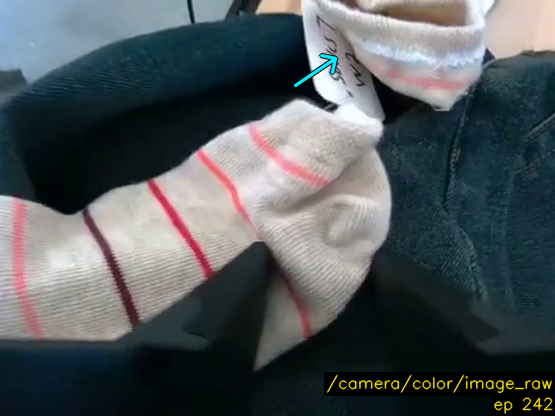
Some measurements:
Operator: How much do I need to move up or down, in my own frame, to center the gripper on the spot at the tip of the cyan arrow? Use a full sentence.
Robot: From the hand camera's perspective, the spot at the tip of the cyan arrow is offset from the gripper centerline by 0.06 m up.
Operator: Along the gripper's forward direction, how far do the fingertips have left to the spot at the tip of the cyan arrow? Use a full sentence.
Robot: Depth-wise, along the approach, the spot at the tip of the cyan arrow lies in front of the fingers by 0.05 m.
